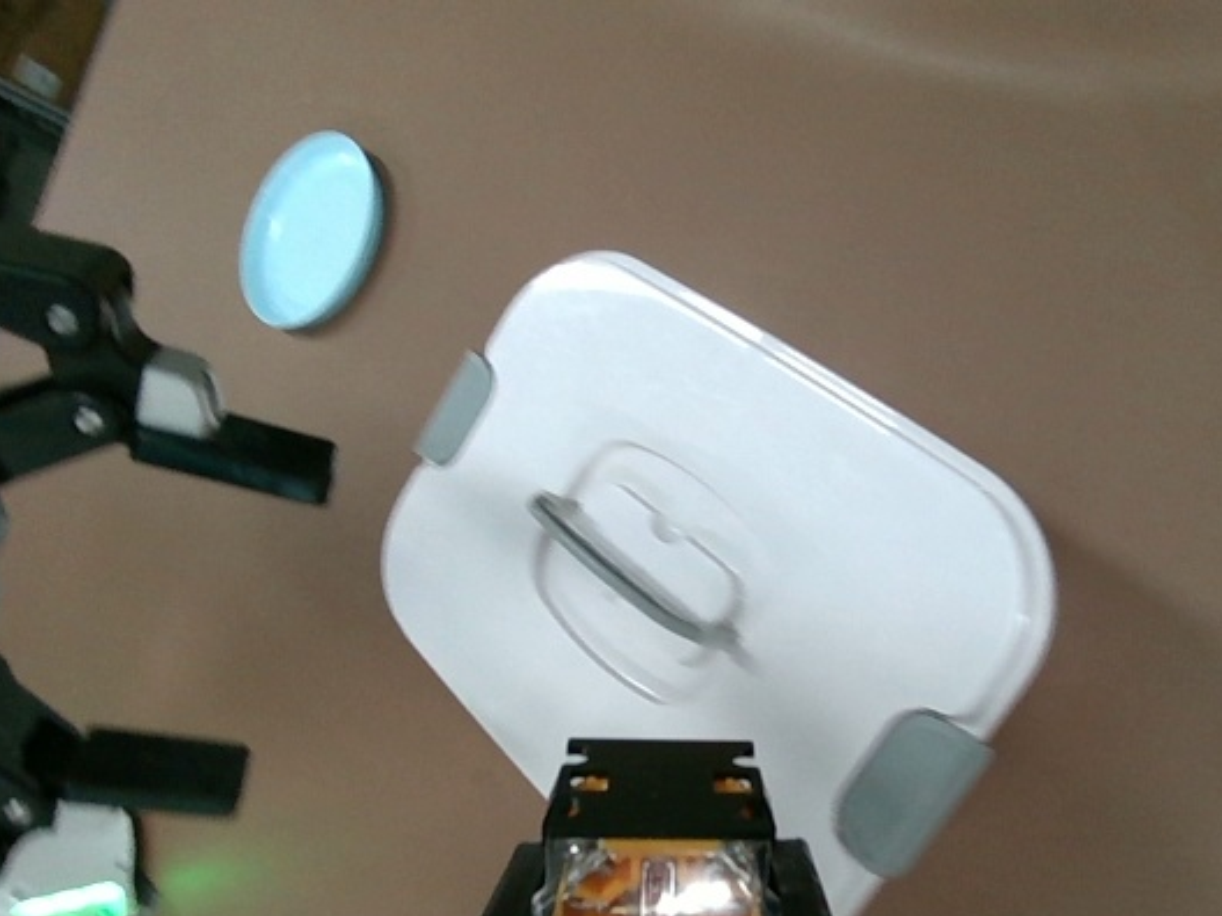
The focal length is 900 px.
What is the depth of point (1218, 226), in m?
0.460
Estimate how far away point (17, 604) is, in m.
1.046
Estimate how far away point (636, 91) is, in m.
0.672
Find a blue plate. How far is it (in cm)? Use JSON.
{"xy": [311, 233], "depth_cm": 83.8}
